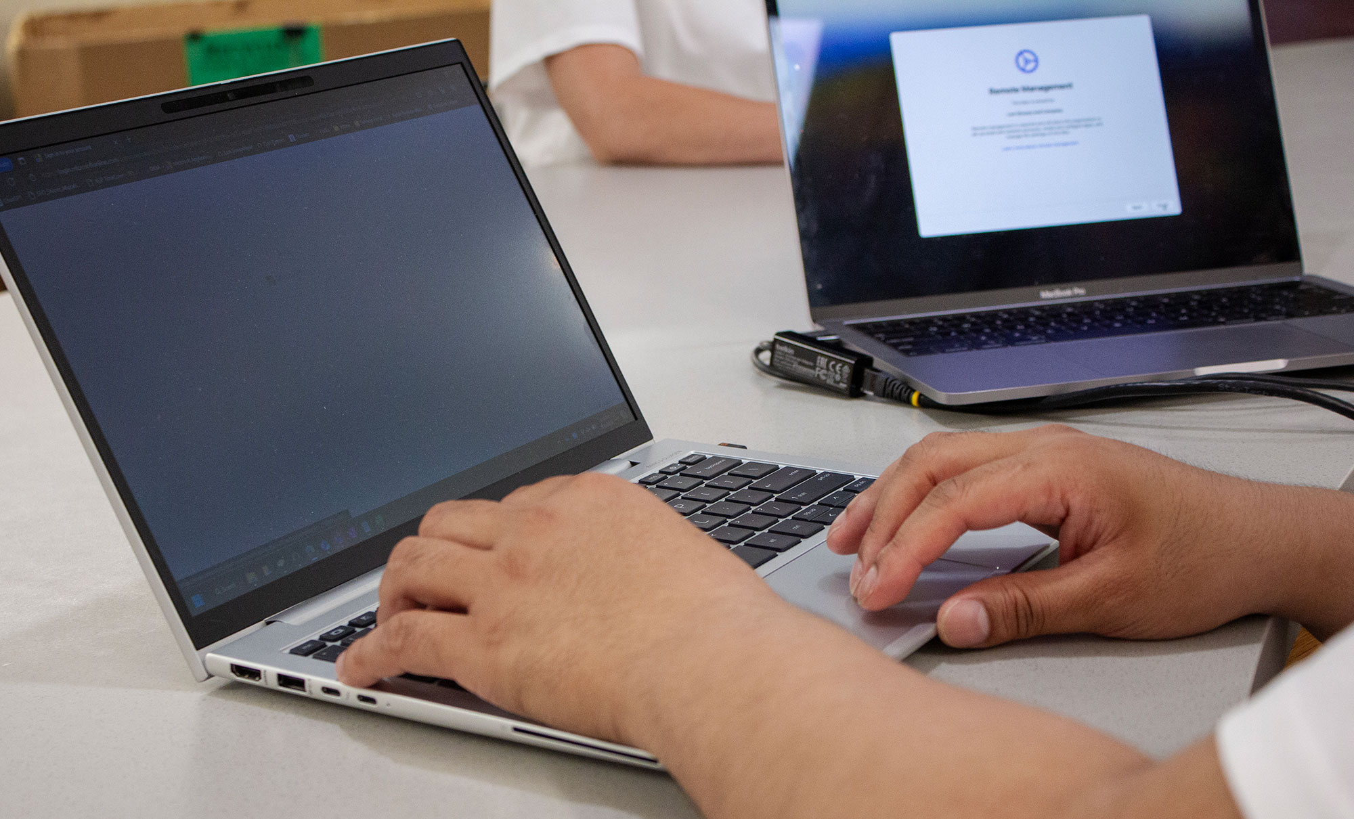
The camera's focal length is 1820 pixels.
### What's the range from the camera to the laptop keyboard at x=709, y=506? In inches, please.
28.4 in.

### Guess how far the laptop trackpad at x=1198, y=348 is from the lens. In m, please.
0.879 m.

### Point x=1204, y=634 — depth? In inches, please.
25.3 in.

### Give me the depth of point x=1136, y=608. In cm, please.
63.2 cm.

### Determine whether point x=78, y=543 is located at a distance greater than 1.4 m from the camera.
No.

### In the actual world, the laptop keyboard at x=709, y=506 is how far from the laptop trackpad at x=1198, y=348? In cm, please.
29.4 cm.

